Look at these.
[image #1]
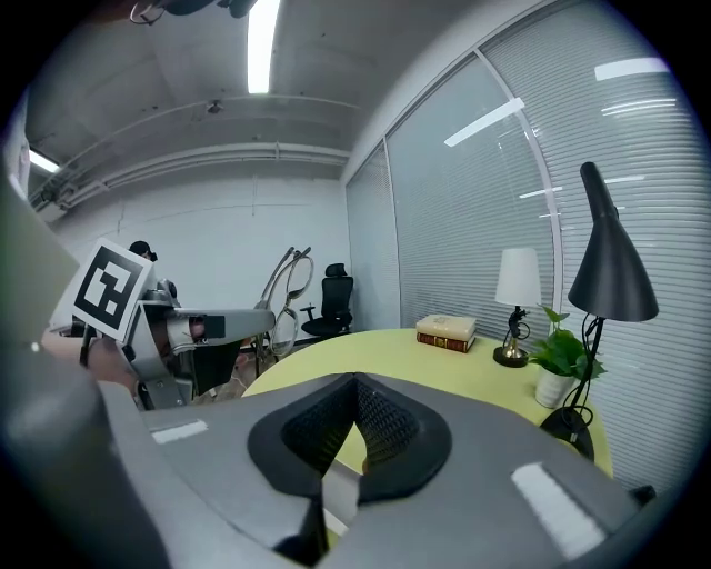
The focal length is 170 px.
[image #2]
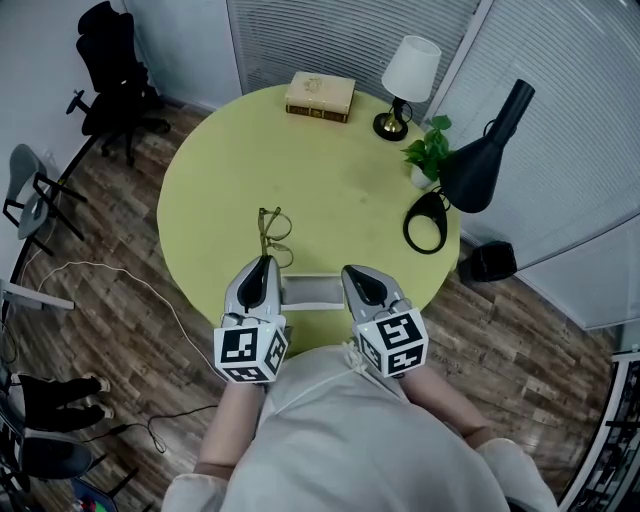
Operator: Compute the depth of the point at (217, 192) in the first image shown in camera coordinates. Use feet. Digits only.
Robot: 6.0
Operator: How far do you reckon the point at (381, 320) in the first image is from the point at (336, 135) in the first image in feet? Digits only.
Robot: 9.5
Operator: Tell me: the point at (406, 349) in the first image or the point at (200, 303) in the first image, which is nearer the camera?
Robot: point at (406, 349) in the first image
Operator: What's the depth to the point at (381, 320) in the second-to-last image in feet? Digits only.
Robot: 5.7
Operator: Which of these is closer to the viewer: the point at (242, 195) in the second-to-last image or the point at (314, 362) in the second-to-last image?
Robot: point at (314, 362) in the second-to-last image
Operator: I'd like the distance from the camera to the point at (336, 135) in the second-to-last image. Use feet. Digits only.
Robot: 7.1
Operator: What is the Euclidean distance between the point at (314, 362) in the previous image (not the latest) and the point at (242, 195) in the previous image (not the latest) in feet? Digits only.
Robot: 8.5
